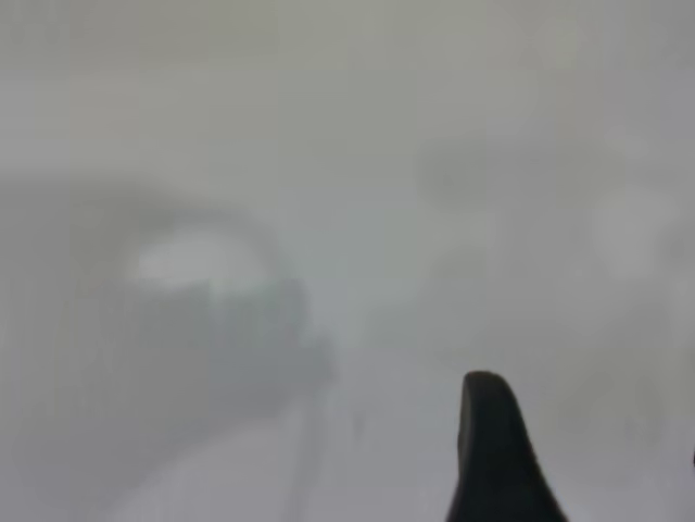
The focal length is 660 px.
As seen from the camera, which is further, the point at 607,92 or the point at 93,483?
the point at 607,92

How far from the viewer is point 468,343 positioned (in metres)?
0.315

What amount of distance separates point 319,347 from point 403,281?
0.161 ft

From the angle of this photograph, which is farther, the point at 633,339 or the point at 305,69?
the point at 633,339

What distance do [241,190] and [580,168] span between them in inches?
6.87

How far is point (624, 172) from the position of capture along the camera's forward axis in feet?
1.149

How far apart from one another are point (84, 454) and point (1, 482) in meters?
0.029

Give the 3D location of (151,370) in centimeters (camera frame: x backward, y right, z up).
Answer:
(-26.3, -8.0, -4.0)

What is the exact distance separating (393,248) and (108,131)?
128 millimetres

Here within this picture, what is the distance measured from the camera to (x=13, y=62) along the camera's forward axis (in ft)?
0.799

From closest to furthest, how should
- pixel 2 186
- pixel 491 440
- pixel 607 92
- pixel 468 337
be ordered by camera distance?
pixel 491 440
pixel 2 186
pixel 468 337
pixel 607 92

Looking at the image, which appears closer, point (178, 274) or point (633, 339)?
point (178, 274)

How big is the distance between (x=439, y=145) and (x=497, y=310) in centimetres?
8.4

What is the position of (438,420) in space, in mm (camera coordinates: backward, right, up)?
(-310, 39, -71)

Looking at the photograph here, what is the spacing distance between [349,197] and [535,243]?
10.1 cm

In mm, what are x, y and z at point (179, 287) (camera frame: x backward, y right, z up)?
(-266, -70, -7)

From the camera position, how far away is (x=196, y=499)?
271 mm

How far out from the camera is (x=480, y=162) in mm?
318

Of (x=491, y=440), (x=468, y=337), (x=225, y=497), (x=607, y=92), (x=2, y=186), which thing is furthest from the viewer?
(x=607, y=92)

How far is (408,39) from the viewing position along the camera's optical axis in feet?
0.997

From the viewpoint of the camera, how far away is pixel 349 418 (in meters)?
0.294

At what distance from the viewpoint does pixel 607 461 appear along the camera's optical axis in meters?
0.348

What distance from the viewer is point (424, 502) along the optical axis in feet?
1.014
